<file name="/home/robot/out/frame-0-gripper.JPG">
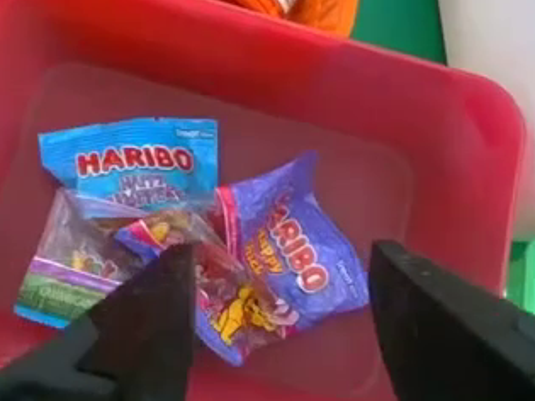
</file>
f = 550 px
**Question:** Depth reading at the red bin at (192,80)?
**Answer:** The camera is 22.5 cm from the red bin at (192,80).

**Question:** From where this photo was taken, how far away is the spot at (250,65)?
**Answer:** Close to 20.4 cm.

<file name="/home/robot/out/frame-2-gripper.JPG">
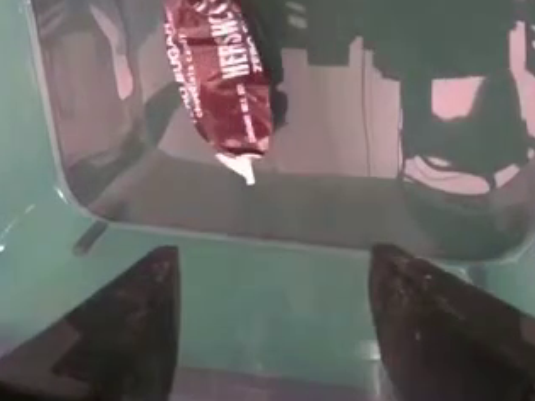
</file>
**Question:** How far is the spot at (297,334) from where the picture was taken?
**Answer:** I'd estimate 17.4 cm.

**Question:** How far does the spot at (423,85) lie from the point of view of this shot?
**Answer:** Roughly 17.0 cm from the viewpoint.

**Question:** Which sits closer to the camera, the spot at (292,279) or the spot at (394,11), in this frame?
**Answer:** The spot at (394,11), I think.

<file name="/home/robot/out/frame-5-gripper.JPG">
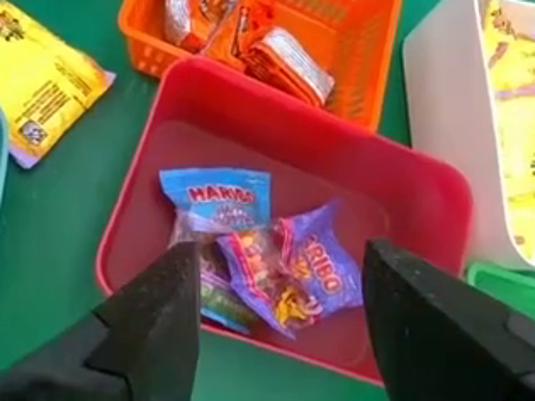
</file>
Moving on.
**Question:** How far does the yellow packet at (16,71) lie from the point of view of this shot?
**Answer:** The yellow packet at (16,71) sits about 28.5 cm away.

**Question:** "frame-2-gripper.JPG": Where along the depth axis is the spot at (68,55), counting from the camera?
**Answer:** That's 19.3 cm.

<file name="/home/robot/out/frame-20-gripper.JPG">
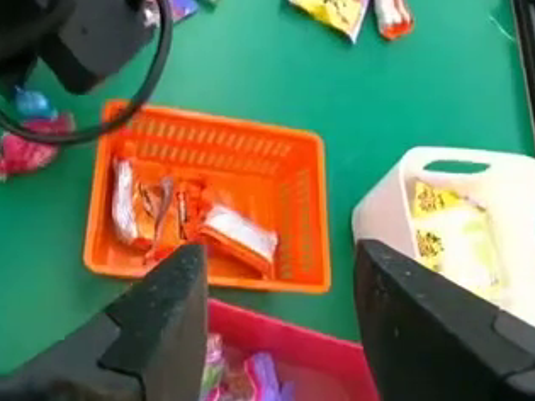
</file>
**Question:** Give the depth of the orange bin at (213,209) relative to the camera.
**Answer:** 37.7 cm.

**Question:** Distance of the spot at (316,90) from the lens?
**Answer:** 48.2 cm or so.

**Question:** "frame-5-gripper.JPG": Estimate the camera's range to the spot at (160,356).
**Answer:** Depth: 7.2 cm.

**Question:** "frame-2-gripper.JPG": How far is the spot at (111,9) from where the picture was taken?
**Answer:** The camera is 18.2 cm from the spot at (111,9).

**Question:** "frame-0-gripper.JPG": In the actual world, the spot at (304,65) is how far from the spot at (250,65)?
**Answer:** About 2.1 cm.

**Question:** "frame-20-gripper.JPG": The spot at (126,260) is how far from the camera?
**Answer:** The camera is 36.3 cm from the spot at (126,260).

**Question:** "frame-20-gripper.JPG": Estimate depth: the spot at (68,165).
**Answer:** Roughly 37.7 cm from the viewpoint.

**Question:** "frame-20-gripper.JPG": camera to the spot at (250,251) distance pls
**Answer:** The depth is 37.6 cm.

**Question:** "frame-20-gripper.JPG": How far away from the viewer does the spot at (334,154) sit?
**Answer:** It's about 46.3 cm away.

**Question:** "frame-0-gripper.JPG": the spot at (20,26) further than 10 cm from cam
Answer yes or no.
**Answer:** yes

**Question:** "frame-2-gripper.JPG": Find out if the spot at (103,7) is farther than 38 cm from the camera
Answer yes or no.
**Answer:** no

